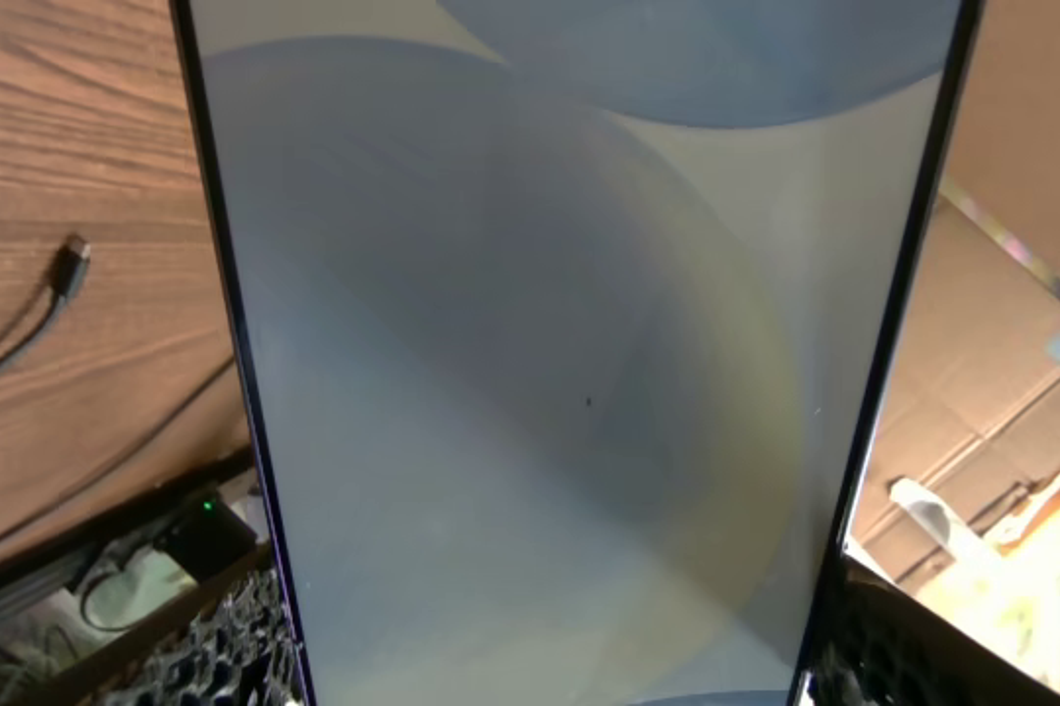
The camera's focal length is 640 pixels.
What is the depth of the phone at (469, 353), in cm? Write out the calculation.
Physical size ≈ 7.6 cm
Edges: (238, 353), (892, 353)
Size in the image = 892 - 238 = 654 px
Distance = focal length * physical size / size in the image = 640 * 7.6 / 654 = 7.4 cm
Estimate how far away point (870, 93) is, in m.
0.062
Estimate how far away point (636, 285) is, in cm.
7.1
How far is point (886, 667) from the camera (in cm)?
7.1
